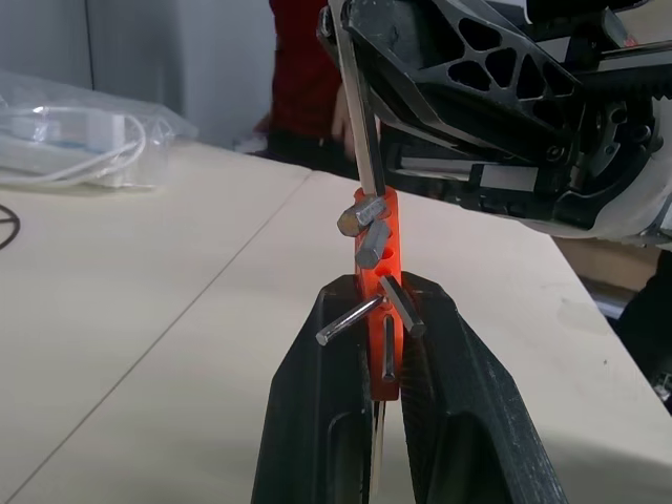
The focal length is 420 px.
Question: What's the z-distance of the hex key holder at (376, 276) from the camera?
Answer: About 8.1 centimeters from the camera.

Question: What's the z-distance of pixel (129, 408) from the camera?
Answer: About 23.8 centimeters from the camera.

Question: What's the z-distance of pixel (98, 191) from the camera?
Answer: About 47.4 centimeters from the camera.

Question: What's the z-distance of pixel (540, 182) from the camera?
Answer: About 11.3 centimeters from the camera.

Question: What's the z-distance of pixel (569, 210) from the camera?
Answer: About 11.6 centimeters from the camera.

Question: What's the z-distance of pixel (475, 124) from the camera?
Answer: About 9.0 centimeters from the camera.

